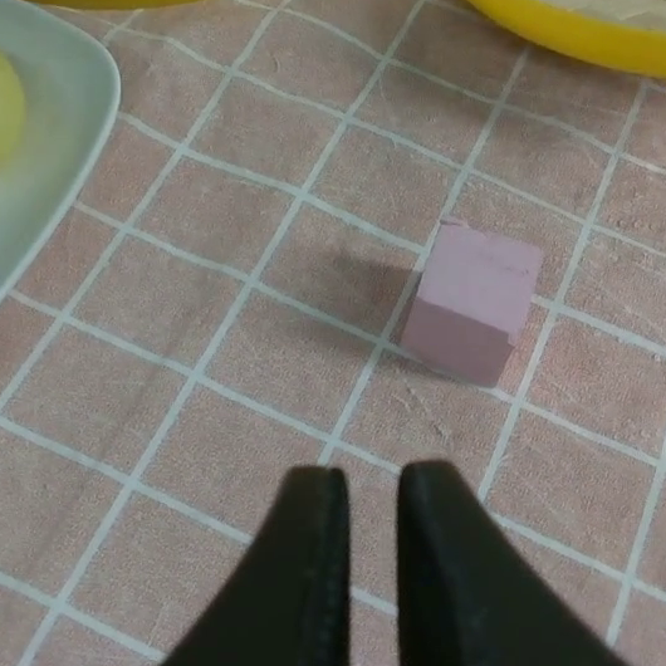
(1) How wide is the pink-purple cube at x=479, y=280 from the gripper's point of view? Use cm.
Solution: 3.4 centimeters.
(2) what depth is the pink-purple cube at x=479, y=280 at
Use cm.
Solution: 35.7 centimeters.
